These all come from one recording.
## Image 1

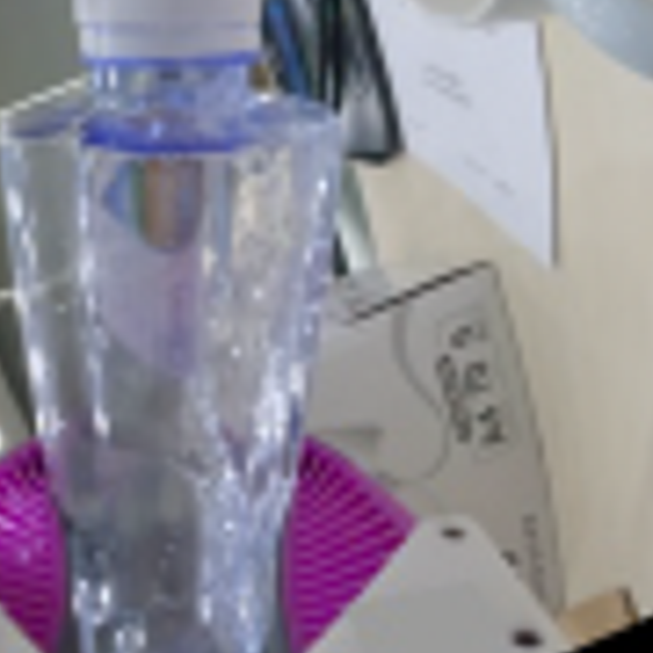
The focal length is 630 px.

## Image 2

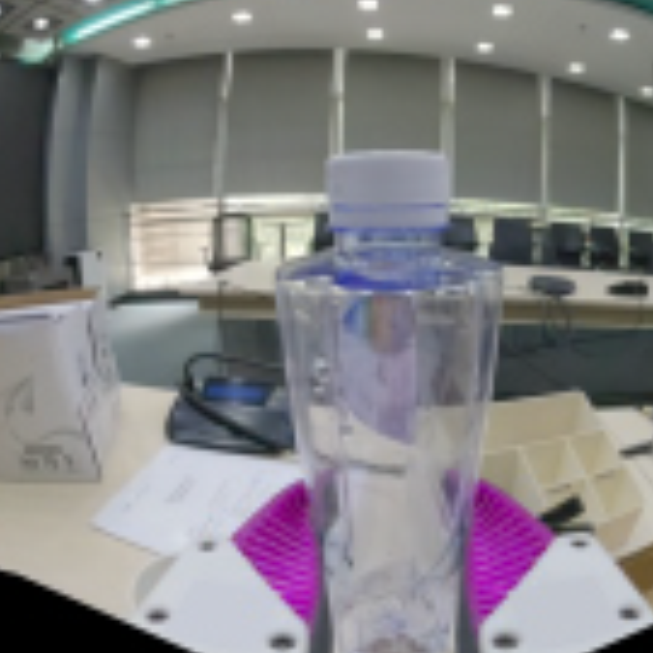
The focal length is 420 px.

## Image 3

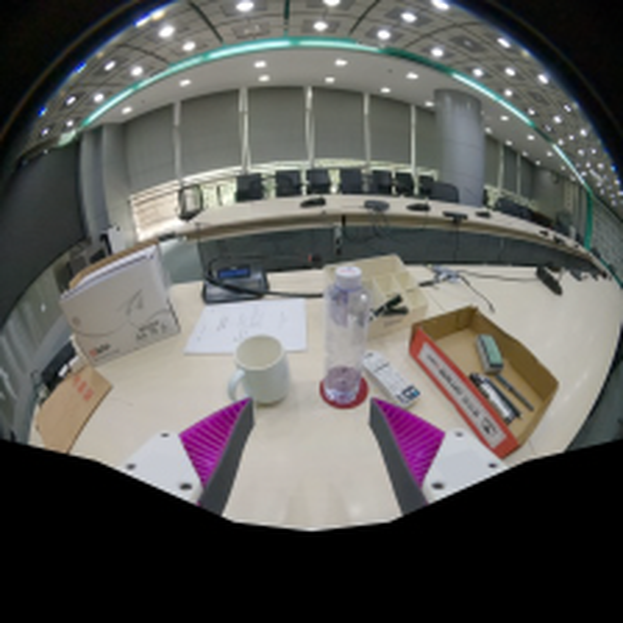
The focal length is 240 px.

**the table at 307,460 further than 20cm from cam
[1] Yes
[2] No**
[1]

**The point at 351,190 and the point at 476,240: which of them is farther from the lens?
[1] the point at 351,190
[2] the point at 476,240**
[1]

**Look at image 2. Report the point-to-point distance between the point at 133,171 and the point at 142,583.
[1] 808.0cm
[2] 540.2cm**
[2]

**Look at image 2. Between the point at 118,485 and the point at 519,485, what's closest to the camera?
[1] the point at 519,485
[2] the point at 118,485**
[1]

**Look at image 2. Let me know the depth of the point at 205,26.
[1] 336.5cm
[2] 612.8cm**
[1]

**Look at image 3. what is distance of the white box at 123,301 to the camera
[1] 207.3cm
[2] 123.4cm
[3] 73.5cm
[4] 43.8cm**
[4]

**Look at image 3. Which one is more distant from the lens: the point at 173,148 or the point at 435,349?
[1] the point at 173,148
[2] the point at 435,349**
[1]

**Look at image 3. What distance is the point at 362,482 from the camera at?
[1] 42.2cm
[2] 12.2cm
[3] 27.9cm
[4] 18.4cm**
[3]

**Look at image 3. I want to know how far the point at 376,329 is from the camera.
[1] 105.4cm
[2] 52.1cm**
[2]

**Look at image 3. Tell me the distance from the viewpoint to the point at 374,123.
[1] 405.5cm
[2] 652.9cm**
[1]

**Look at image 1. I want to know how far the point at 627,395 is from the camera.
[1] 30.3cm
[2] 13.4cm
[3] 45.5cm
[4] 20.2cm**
[1]

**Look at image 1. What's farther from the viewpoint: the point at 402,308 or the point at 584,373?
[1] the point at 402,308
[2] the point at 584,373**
[1]

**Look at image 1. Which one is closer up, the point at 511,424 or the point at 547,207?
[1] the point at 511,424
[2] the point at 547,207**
[2]

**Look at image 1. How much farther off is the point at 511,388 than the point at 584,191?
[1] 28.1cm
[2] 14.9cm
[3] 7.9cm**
[2]

